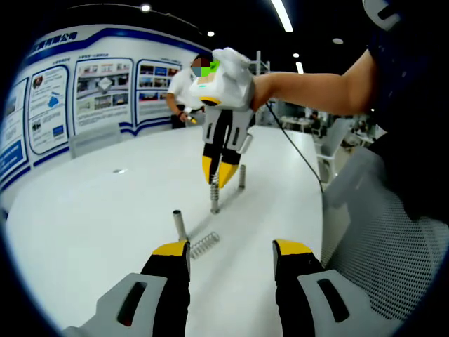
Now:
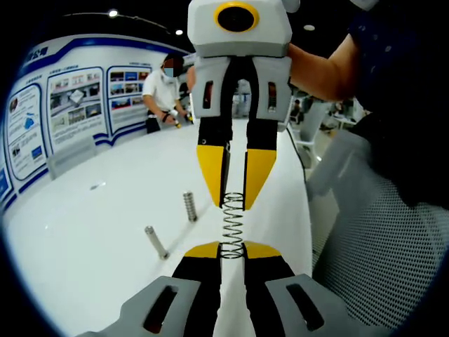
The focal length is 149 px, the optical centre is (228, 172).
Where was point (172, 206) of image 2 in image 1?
[196, 198]
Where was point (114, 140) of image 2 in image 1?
[138, 131]
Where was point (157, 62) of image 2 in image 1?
[187, 61]
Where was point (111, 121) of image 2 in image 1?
[137, 112]
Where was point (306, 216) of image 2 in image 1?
[319, 223]
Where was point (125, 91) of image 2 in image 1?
[153, 85]
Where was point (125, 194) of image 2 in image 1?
[149, 181]
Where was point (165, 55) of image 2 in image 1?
[196, 54]
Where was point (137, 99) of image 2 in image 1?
[165, 94]
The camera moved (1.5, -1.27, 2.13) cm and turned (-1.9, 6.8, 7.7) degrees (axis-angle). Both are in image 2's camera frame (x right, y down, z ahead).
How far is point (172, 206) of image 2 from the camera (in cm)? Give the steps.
In image 1: (196, 198)
Lens distortion: small
Without the rotation = (196, 198) rotated by (1.9, -6.8, -7.7) degrees = (181, 199)
Disparity in x = 181 − 172 = 9 px, too small to triangulate
Estimated depth ≈ 27.9 cm
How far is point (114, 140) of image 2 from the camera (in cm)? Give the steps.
In image 1: (138, 131)
Lens distortion: too large to triangulate
Estimated depth ≈ 172.1 cm
